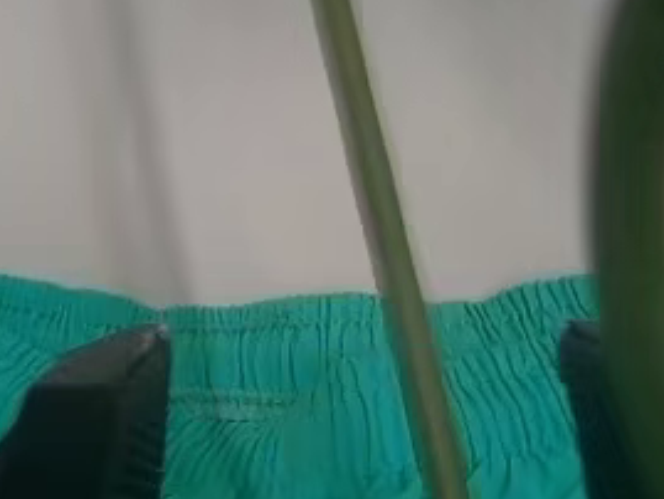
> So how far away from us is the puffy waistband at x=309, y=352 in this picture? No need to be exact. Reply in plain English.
I'd estimate 212 mm.
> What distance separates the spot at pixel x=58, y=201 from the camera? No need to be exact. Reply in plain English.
Somewhere near 247 mm.
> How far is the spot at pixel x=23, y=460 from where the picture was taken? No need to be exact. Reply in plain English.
It's roughly 72 mm from the lens.
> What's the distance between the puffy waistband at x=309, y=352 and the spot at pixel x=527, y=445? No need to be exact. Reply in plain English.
approx 50 mm
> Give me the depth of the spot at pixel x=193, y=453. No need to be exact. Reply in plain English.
Somewhere near 198 mm.
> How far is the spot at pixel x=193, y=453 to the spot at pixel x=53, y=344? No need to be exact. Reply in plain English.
roughly 45 mm
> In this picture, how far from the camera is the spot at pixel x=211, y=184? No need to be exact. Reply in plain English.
Looks like 246 mm.
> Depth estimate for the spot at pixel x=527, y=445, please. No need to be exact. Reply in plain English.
192 mm or so.
